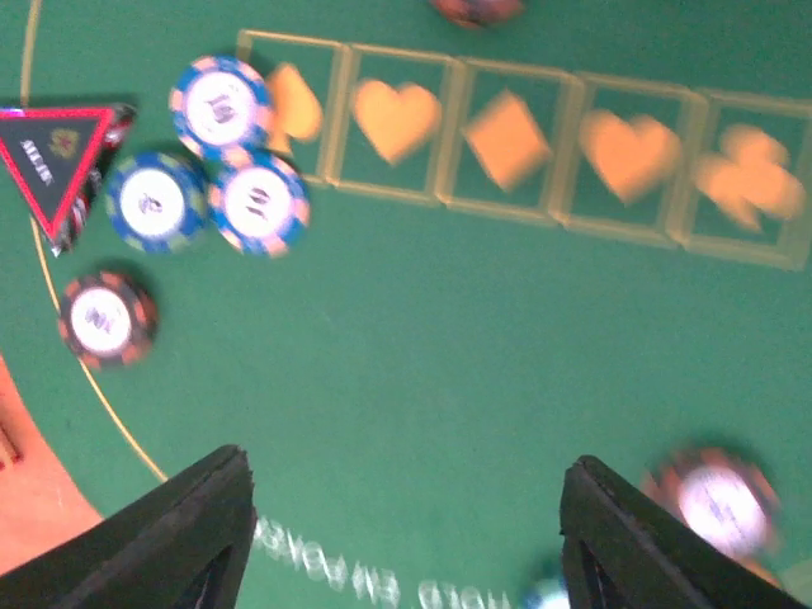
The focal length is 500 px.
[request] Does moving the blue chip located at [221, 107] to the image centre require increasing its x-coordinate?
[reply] yes
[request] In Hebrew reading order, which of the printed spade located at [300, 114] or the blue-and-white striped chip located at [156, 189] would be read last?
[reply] the blue-and-white striped chip
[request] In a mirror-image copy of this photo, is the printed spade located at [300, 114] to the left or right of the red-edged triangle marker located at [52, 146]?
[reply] left
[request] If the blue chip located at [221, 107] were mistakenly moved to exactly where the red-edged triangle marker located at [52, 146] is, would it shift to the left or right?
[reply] left
